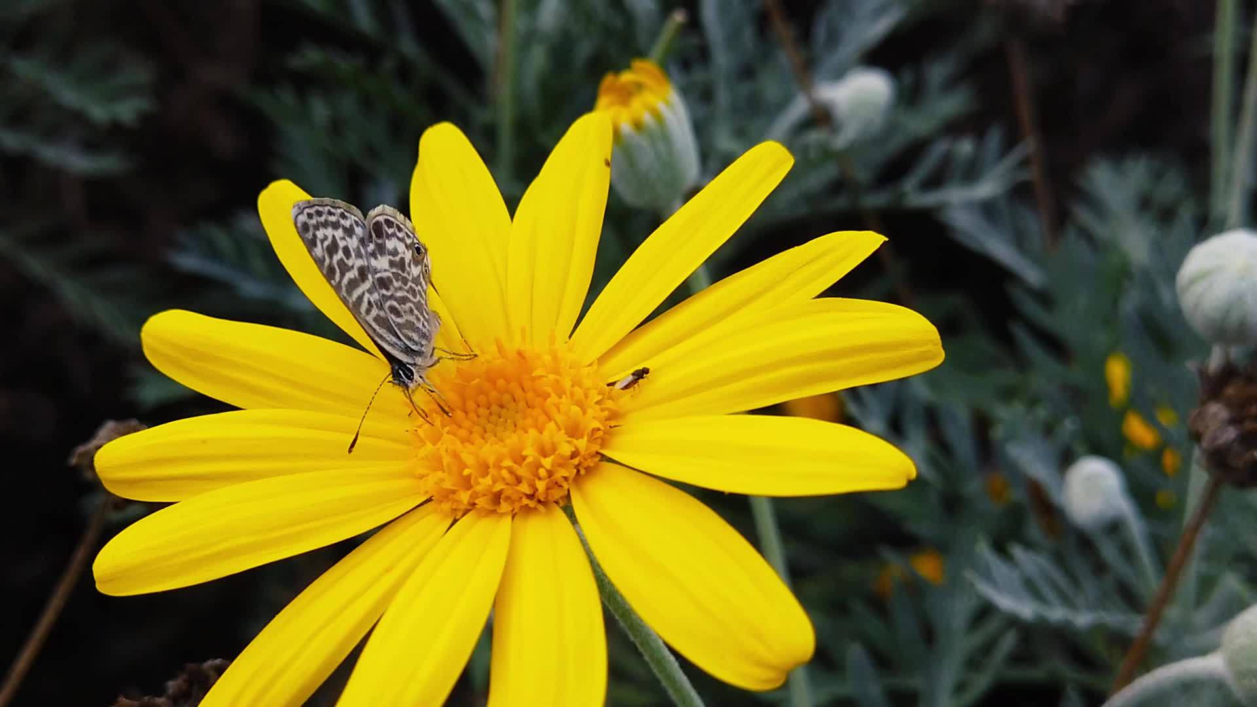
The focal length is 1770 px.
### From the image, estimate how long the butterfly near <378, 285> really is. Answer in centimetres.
1.8

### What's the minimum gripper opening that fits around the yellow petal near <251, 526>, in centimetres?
0.6

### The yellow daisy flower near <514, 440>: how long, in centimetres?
6.0

